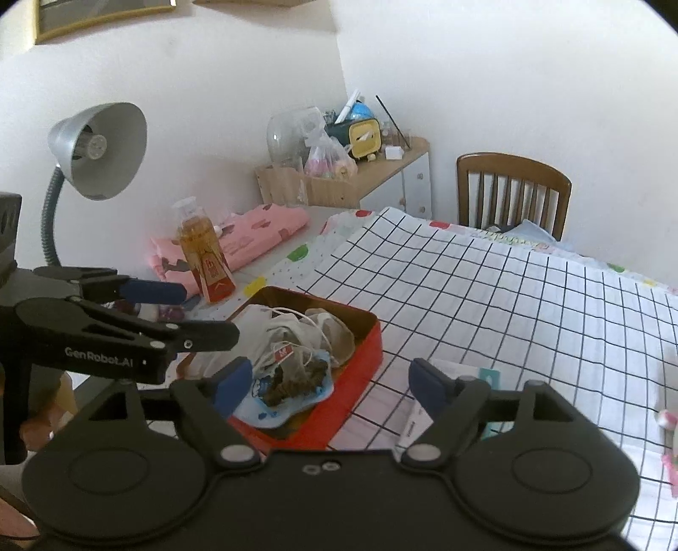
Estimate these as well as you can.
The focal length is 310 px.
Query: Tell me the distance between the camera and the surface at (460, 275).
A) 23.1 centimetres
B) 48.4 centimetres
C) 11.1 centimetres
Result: B
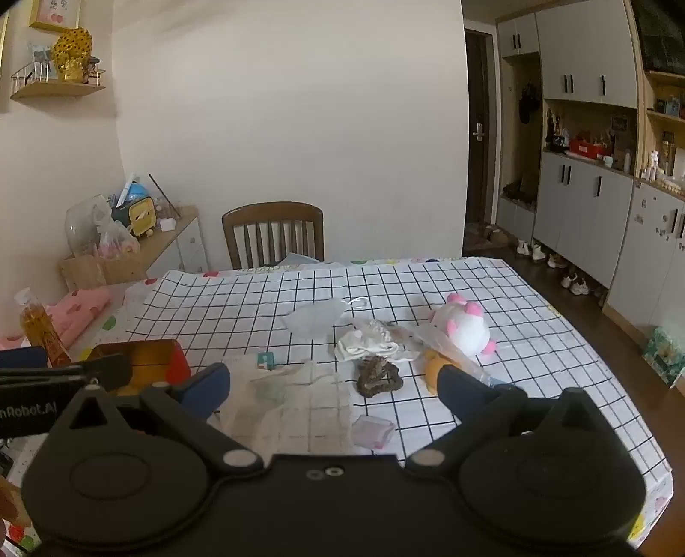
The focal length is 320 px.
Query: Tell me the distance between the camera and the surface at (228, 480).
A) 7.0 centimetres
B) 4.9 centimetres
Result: B
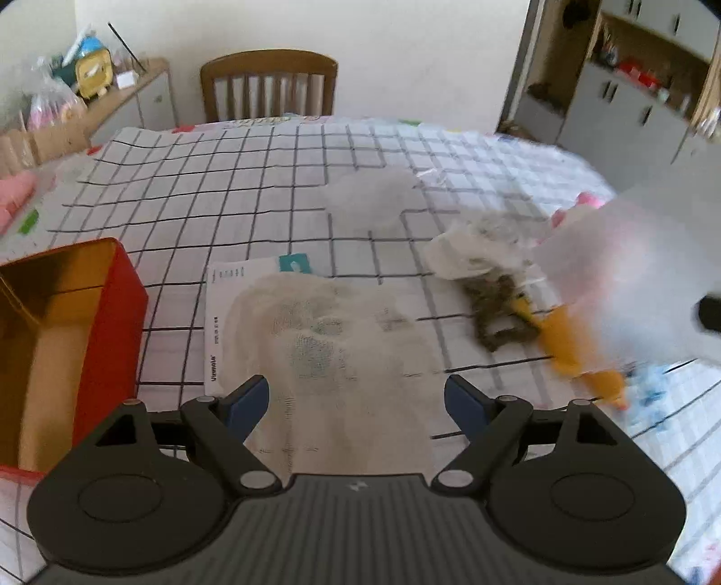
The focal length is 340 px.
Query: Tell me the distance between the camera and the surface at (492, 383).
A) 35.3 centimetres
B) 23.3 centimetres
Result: B
